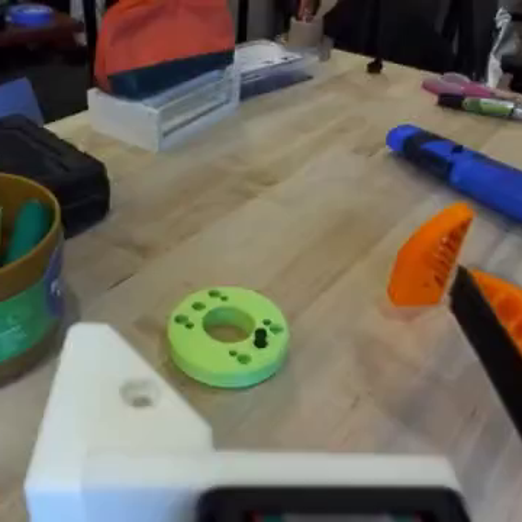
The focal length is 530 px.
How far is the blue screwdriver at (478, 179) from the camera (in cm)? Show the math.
Actual span ≈ 4.2 cm
Opposite edges: (470, 196), (489, 158)
Span in pixels = √((489 - 470)² + (196 - 158)²) = 42 px
Distance from the camera = focal length · actual span / span in pixels = 530 · 4.2 / 42 = 53.0 cm
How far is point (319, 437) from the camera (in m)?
0.331
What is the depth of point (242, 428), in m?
0.334
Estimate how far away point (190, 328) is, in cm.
38.1
